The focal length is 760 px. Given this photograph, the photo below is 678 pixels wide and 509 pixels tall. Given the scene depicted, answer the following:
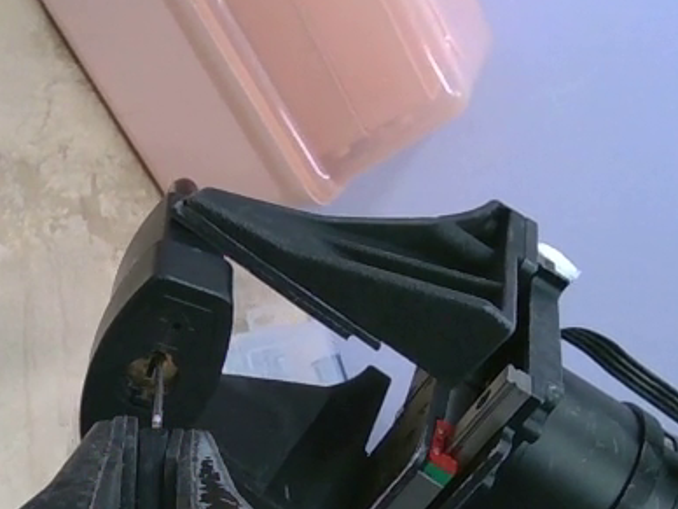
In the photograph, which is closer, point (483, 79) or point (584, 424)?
point (584, 424)

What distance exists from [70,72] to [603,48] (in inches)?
14.95

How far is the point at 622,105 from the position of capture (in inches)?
23.64

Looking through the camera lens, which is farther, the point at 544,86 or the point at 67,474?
the point at 544,86

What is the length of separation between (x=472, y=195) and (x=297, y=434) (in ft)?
1.466

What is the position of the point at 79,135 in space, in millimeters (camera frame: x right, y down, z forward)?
(-169, -78, 476)

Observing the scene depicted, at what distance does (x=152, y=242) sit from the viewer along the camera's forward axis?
0.174 metres

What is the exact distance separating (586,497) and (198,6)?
0.348 meters

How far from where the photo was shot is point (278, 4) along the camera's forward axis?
446 millimetres

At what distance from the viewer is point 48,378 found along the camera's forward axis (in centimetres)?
37.7

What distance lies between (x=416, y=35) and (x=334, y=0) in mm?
50

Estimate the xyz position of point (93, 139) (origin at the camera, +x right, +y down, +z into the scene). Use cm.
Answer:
(-16.3, -7.7, 48.8)

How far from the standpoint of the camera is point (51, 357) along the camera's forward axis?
385 mm

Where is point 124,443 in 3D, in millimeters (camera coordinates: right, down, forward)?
(-36, 31, 120)

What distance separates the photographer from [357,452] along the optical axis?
236 millimetres

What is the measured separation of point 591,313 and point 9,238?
448mm

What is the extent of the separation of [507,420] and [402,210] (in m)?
0.488

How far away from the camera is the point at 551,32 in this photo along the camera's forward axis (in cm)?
60.7

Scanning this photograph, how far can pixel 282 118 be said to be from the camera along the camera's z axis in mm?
470

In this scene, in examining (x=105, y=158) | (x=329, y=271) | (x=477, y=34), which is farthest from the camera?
(x=477, y=34)

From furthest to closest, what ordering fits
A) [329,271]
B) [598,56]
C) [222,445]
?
[598,56], [222,445], [329,271]

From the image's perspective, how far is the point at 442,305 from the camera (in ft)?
0.590

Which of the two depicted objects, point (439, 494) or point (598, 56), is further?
point (598, 56)
